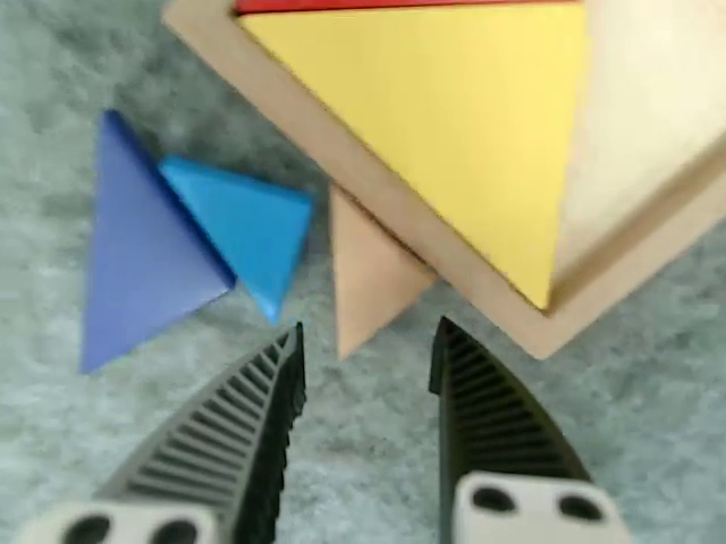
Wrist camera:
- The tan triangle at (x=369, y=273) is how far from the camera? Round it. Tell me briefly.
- Looks like 5 inches.
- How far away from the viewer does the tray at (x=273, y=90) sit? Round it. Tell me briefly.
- Depth: 4 inches.
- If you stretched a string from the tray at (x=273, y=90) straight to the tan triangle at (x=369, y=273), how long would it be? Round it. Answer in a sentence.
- My estimate is 2 inches.
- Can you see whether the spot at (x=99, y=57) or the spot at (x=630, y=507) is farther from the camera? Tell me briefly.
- Looks like the spot at (x=630, y=507).
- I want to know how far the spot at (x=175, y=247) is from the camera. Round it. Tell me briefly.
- Around 4 inches.
